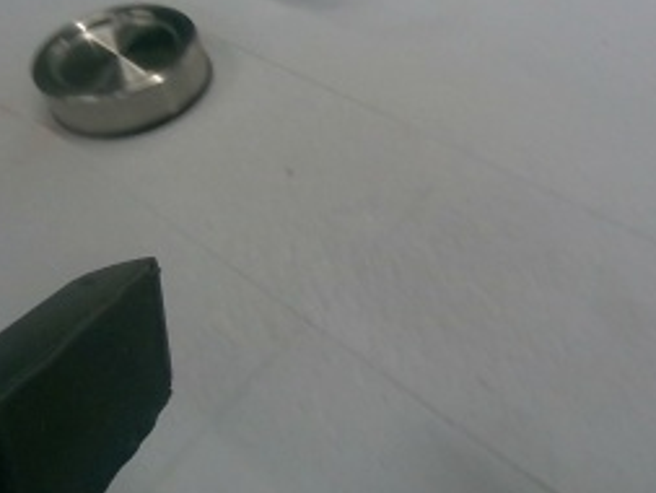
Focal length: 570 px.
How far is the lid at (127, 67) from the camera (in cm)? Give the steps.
Physical span ~ 6.7 cm
Edges: (46, 100), (198, 40)
Span in pixels = sqrt((198 - 46)**2 + (100 - 40)**2) = 163 px
Depth = focal length * physical span / span in pixels = 570 * 6.7 / 163 = 23.4 cm
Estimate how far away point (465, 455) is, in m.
0.154
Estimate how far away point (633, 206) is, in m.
0.202
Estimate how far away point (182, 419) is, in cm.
16.4
